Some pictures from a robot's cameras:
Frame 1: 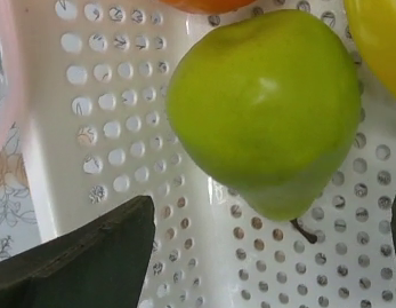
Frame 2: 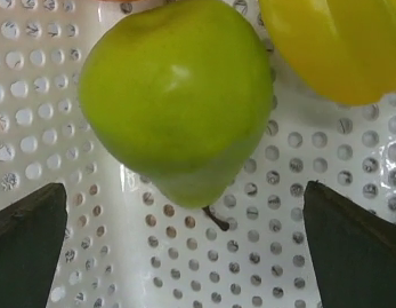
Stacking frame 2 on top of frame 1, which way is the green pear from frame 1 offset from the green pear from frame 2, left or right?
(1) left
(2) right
2
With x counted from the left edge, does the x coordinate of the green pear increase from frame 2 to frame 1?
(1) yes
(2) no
1
